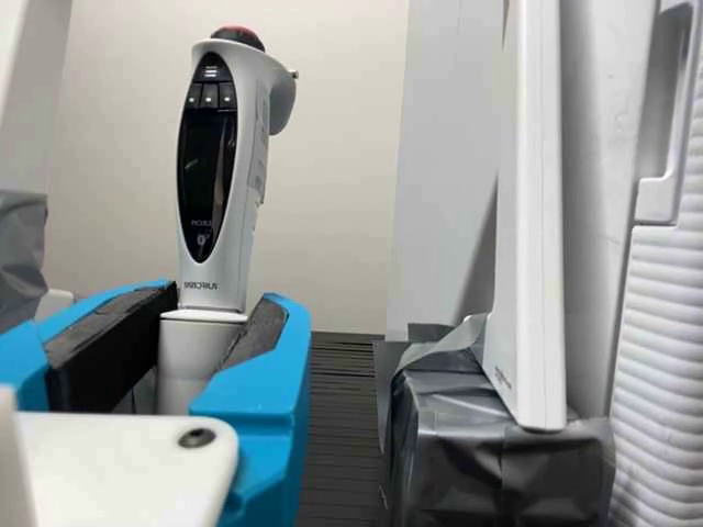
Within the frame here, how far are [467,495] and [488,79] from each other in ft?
0.87

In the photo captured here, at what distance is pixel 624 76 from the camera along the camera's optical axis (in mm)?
228

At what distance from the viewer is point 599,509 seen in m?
0.21

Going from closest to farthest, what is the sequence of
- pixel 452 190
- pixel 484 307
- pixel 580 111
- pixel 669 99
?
1. pixel 669 99
2. pixel 580 111
3. pixel 484 307
4. pixel 452 190

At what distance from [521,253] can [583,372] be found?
0.273 ft

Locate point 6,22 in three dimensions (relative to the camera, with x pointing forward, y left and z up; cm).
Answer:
(23.6, 16.8, 11.8)

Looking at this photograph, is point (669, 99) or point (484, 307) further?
point (484, 307)

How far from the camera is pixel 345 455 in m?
0.40

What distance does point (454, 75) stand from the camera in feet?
1.31

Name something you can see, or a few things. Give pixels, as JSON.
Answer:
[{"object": "pipette", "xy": [221, 165]}]

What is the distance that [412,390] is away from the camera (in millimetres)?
239

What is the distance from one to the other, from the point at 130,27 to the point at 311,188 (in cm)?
45.5

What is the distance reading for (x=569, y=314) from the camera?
25.9cm

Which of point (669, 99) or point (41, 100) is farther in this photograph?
point (41, 100)

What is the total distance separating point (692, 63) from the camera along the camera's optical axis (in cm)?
19.5

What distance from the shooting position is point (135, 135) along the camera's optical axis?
93.2 centimetres

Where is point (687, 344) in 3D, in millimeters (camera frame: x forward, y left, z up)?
(199, -138, -33)

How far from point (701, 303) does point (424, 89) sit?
0.34m
